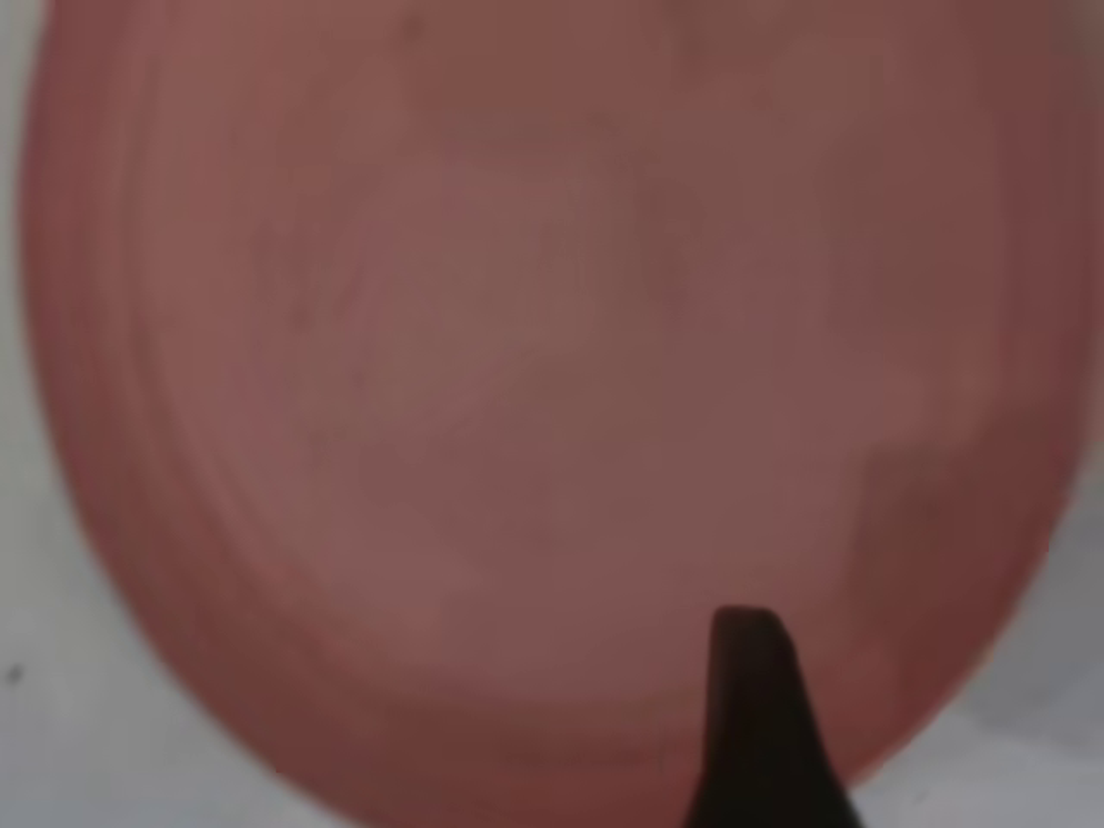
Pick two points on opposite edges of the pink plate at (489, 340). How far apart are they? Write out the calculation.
Physical size: about 20.4 cm
Opposite edges: (50, 414), (1080, 414)
Size in pixels = 1080 - 50 = 1030 px
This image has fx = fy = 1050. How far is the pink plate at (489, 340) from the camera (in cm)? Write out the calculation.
Depth = focal length * physical size / size in pixels = 1050 * 20.4 / 1030 = 20.8 cm
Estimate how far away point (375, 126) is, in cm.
20.7
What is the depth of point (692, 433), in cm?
18.6
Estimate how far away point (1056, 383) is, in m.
0.157
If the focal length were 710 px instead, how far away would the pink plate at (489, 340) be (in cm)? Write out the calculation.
Depth = focal length * physical size / size in pixels = 710 * 20.4 / 1030 = 14.1 cm
